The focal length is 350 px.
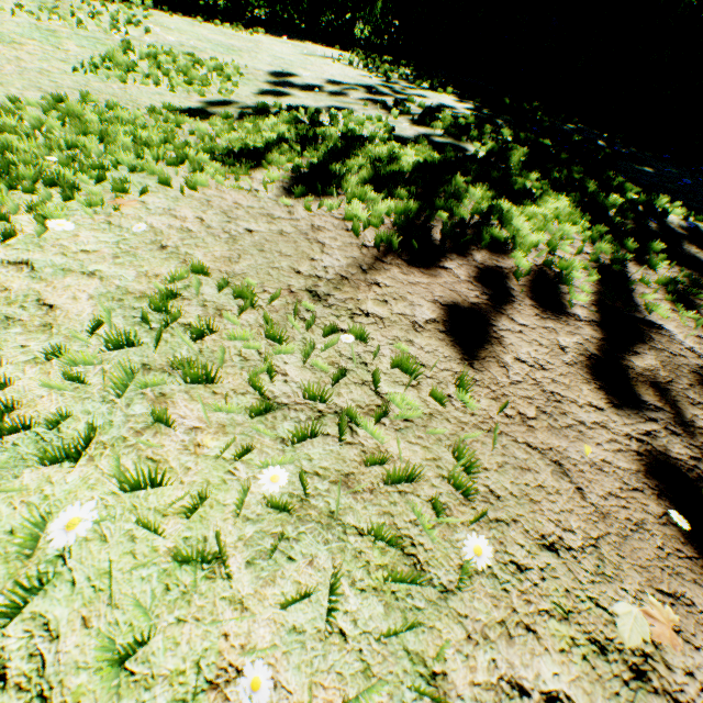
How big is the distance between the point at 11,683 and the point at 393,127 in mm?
4176

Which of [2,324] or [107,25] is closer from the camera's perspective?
[2,324]

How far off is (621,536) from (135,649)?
1273 millimetres

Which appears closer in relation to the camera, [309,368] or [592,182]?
[309,368]

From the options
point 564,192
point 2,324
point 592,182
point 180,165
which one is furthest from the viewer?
point 592,182

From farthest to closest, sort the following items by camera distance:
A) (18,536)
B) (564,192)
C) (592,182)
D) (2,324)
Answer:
(592,182)
(564,192)
(2,324)
(18,536)

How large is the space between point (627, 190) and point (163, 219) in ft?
14.5

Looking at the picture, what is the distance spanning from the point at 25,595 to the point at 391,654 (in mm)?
760

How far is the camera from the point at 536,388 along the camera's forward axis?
150 centimetres

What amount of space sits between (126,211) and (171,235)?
348 millimetres

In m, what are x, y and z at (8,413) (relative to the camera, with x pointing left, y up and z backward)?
(0.89, -0.16, -0.91)

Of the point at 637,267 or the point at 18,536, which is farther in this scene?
the point at 637,267

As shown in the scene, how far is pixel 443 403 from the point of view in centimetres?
123

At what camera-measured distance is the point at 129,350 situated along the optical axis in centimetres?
122

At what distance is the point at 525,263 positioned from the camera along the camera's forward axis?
7.32 ft

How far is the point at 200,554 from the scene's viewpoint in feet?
2.73

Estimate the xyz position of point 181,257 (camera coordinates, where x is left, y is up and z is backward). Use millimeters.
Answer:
(810, 448, -1678)

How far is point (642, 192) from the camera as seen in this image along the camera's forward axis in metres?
3.51

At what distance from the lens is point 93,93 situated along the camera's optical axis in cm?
321

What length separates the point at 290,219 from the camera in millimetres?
2176

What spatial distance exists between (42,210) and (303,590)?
204cm

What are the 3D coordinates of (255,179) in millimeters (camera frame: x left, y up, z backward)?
(676, 1209, -2473)

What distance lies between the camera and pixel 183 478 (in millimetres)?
944
